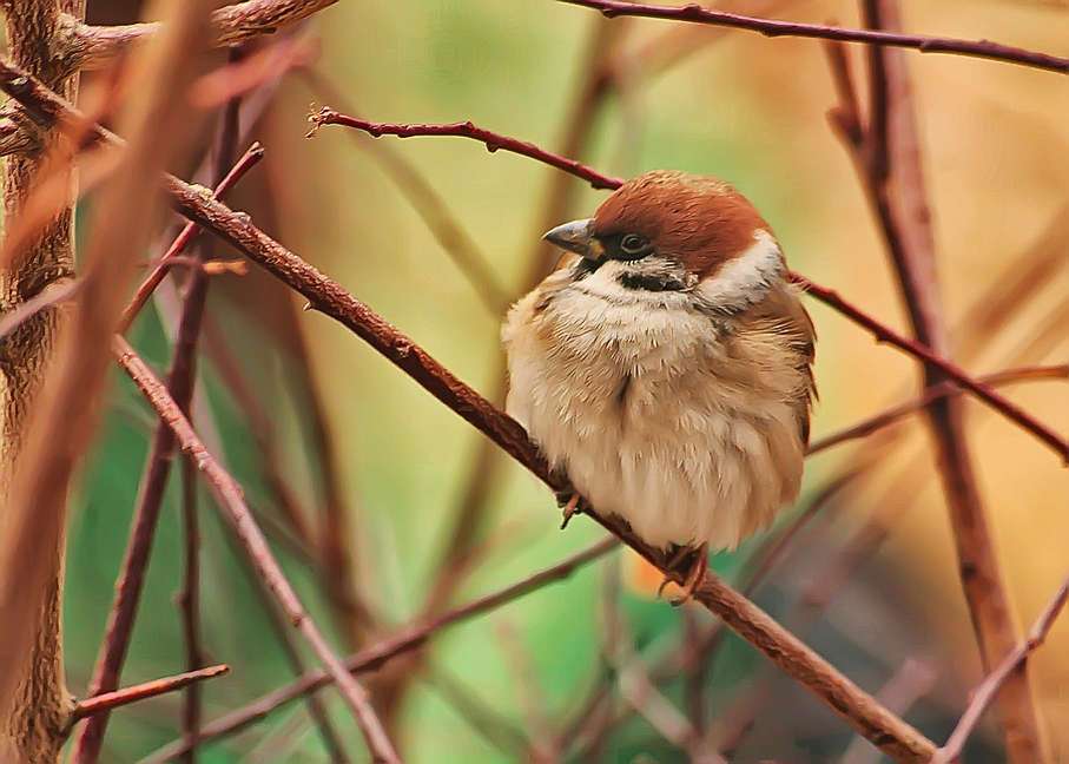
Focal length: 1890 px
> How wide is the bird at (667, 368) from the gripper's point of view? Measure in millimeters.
roughly 47 millimeters
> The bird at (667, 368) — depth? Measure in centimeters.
Around 28.4 centimeters.
